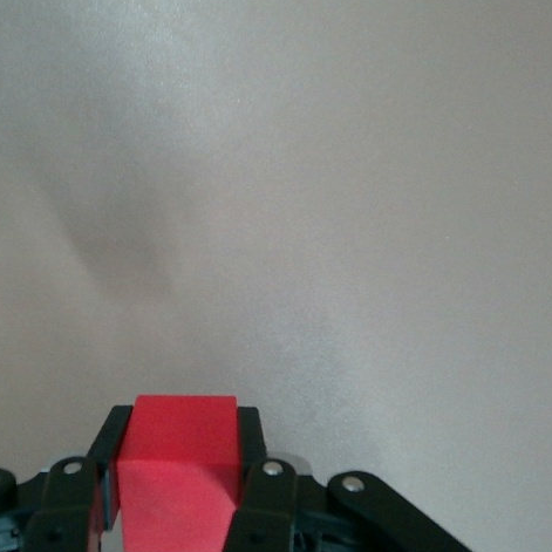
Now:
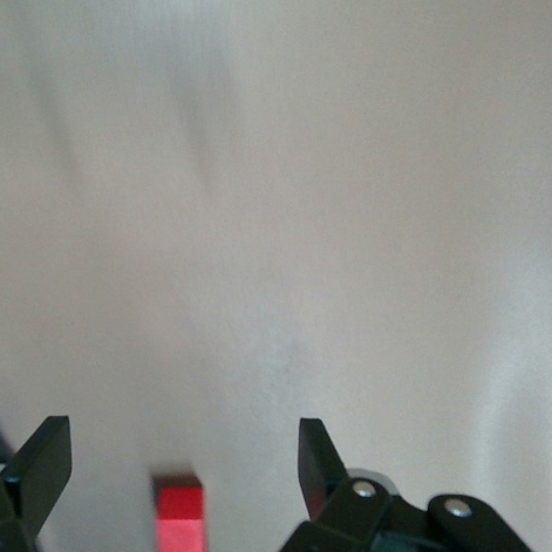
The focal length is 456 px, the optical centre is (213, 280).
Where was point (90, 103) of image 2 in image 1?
[143, 259]
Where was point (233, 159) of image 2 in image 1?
[311, 288]
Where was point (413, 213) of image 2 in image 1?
[524, 305]
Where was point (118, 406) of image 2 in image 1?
out of view
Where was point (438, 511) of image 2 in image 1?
on the gripper
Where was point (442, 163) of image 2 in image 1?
[549, 245]
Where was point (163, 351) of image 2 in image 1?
hidden
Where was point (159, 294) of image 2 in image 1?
hidden
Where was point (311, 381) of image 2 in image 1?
[437, 505]
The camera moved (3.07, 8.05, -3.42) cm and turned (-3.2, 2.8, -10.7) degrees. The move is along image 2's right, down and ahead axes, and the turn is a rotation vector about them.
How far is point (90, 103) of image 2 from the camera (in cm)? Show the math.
In image 1: (143, 259)
Lens distortion: small
With the camera's turn undone = (143, 259) rotated by (3.2, -2.8, 10.7) degrees = (127, 218)
Disparity in y = 218 - 103 = 115 px
Pixels from centre = 218 - 280 = -62 px
Depth = (focal length × move down - pixels from centre × move ahead) / disparity = (456 × 8.05 - (-62) × (-3.42)) / 115 = (3670.8 - 212.04) / 115 = 3458.76 / 115 = 30.1 cm
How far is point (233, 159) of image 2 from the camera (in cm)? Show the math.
In image 1: (311, 288)
Lens distortion: small
With the camera's turn undone = (311, 288) rotated by (3.2, -2.8, 10.7) degrees = (287, 279)
Disparity in y = 279 - 159 = 120 px
Pixels from centre = 279 - 280 = -1 px
Depth = (focal length × move down - pixels from centre × move ahead) / disparity = (456 × 8.05 - (-1) × (-3.42)) / 120 = (3670.8 - 3.42) / 120 = 3667.38 / 120 = 30.6 cm
